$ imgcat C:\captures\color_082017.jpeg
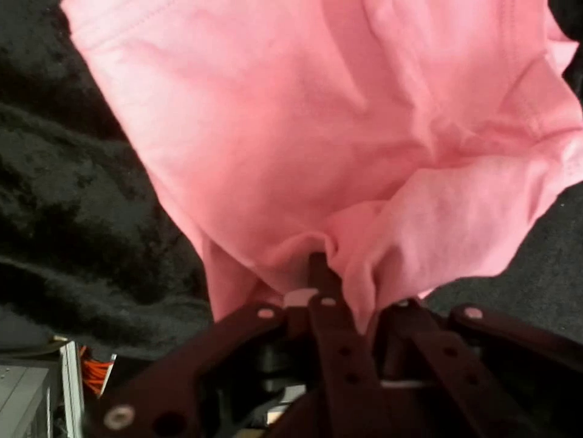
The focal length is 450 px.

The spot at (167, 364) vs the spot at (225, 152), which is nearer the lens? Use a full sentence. The nearer to the camera, of the spot at (167, 364) and the spot at (225, 152), is the spot at (167, 364).
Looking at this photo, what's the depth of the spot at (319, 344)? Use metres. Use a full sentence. From where the picture was taken, the spot at (319, 344) is about 0.101 meters away.
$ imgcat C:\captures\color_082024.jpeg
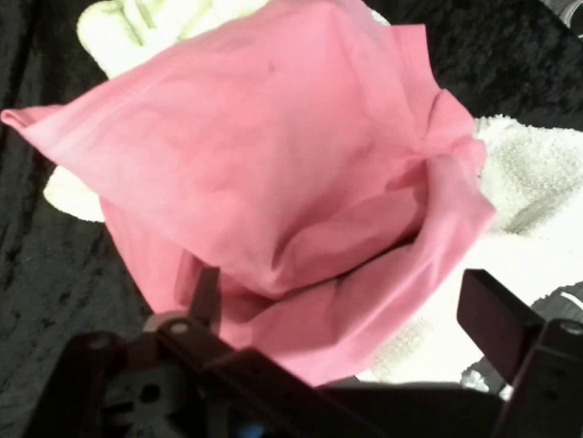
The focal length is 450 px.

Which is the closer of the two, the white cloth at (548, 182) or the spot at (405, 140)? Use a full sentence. For the white cloth at (548, 182) versus the spot at (405, 140), closer to the camera is the spot at (405, 140).
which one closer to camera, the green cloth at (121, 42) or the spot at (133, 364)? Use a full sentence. Comparing the green cloth at (121, 42) and the spot at (133, 364), the smaller distance from the camera belongs to the spot at (133, 364).
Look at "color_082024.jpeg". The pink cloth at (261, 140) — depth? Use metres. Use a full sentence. The scene depth at the pink cloth at (261, 140) is 0.199 meters.
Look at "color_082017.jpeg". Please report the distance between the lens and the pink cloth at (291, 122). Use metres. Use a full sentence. The pink cloth at (291, 122) has a depth from the camera of 0.181 meters.
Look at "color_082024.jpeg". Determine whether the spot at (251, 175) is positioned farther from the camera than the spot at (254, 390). Yes.
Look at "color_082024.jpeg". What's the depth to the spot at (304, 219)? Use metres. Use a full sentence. The spot at (304, 219) has a depth from the camera of 0.207 meters.
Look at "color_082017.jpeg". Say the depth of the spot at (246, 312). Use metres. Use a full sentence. The estimated depth of the spot at (246, 312) from the camera is 0.120 meters.
